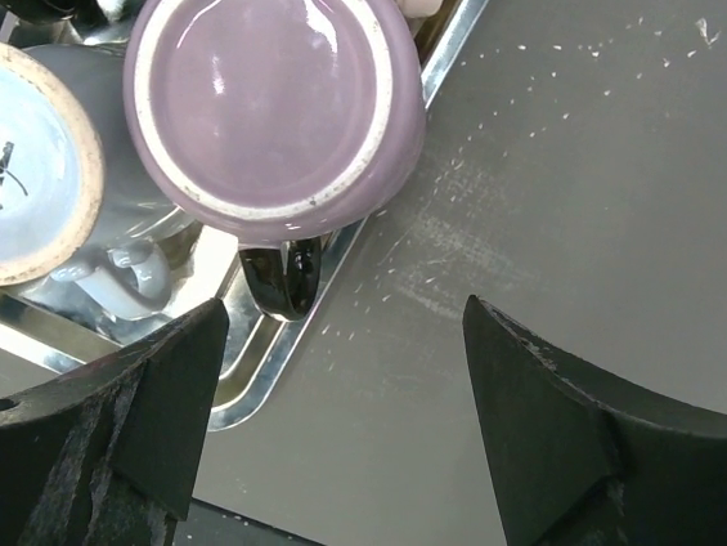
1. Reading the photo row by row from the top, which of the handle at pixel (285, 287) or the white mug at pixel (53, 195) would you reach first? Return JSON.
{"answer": "the white mug"}
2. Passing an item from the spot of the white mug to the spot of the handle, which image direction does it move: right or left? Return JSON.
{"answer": "right"}
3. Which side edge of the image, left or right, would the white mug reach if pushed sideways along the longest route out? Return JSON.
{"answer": "right"}
